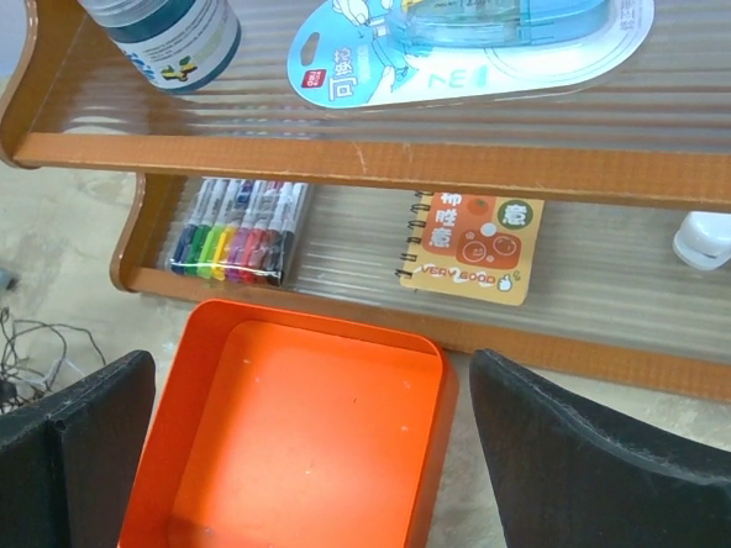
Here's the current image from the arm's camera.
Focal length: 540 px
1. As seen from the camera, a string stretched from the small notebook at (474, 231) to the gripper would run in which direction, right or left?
left
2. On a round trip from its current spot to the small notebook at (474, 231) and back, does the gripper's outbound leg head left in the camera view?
no
